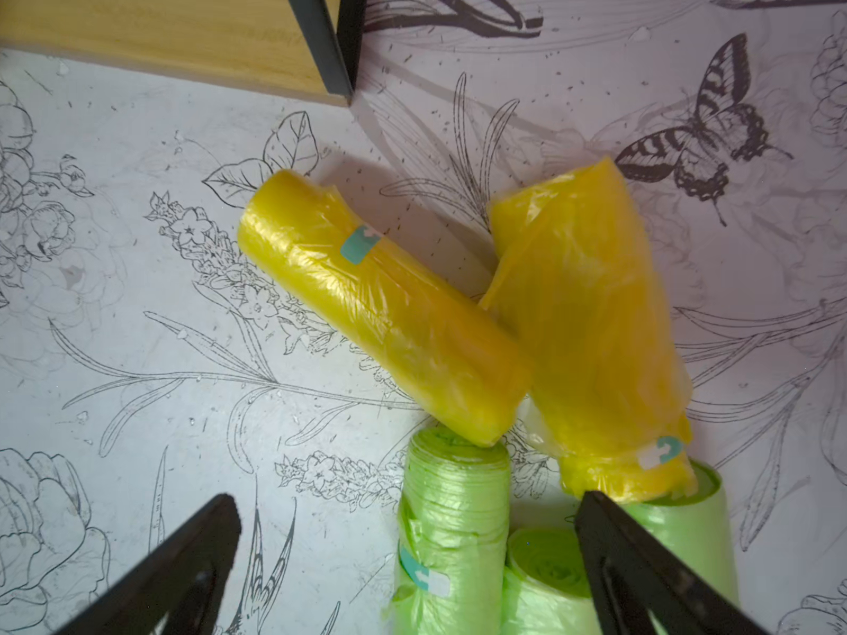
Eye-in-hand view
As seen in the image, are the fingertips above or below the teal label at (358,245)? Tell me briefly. The fingertips appear below the teal label at (358,245) in the image.
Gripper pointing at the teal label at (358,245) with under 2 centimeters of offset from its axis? No.
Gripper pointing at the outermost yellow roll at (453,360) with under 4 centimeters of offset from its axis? Yes.
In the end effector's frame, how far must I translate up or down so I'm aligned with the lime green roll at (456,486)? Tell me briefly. You'd move 4.6 centimeters down.
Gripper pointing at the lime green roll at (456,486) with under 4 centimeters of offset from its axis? No.
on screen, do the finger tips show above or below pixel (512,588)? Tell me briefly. In the photo, the finger tips are above pixel (512,588).
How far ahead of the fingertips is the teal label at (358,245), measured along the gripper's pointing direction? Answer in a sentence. For the fingertips to be even with the teal label at (358,245), the arm must advance 8.4 centimeters.
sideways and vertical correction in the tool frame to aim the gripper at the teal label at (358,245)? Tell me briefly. Move the gripper 2.2 centimeters left and 4.4 centimeters up.
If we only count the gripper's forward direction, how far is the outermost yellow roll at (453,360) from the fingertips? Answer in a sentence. In the pointing direction, the distance still to close between the jaws and the outermost yellow roll at (453,360) is 6.1 centimeters.
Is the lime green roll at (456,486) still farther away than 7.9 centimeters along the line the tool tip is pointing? No.
